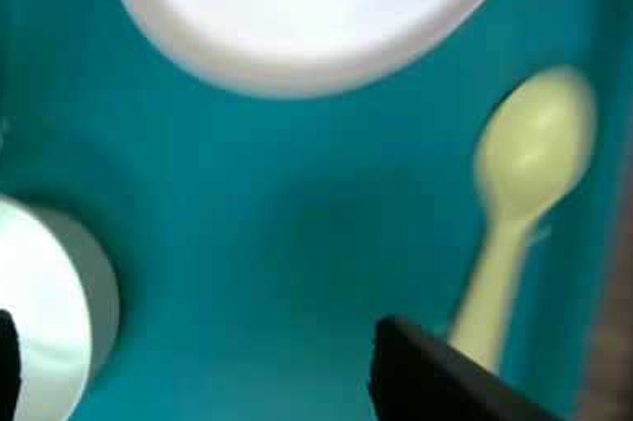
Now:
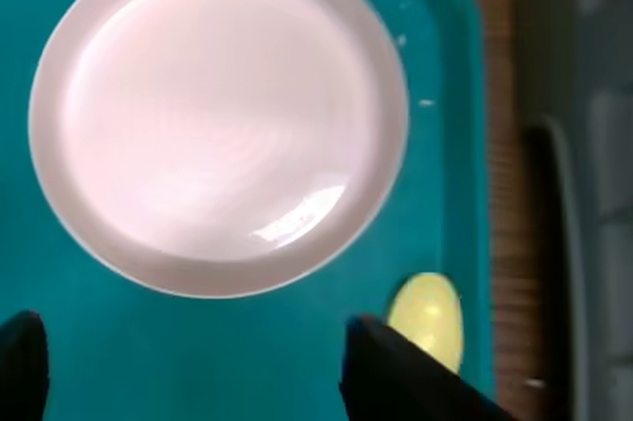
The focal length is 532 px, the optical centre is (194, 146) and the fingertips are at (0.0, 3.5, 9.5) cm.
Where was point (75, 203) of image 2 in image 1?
[154, 0]
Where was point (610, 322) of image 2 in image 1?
out of view
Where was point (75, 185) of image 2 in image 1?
out of view
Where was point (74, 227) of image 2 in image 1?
[151, 25]
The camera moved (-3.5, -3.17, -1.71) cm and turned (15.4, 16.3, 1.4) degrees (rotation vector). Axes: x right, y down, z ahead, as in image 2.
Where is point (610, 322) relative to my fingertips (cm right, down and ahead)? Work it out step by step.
Match in image 1: out of view, so can't triangulate
Depth: about 19.6 cm
Right of the camera: about 15.6 cm
Down from the camera: about 6.6 cm
From the fingertips = (right, down, depth) - fingertips = (15.6, 6.6, 19.6) - (0.0, 3.5, 9.5) = (15.6, 3.1, 10.1) cm
If I closed now, would that point be between the fingertips? no
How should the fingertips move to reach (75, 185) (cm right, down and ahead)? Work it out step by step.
Match in image 1: out of view, so can't triangulate
Depth: about 27.2 cm
Right of the camera = (x - centre x) * depth / focal length = (75 - 194) * 27.2 / 532 = -6.1 cm
Down from the camera = (y - centre y) * depth / focal length = (185 - 146) * 27.2 / 532 = 2.0 cm
From the fingertips = (right, down, depth) - fingertips = (-6.1, 2.0, 27.2) - (0.0, 3.5, 9.5) = (-6.1, -1.5, 17.7) cm
If I closed now, would that point be between the fingertips? no
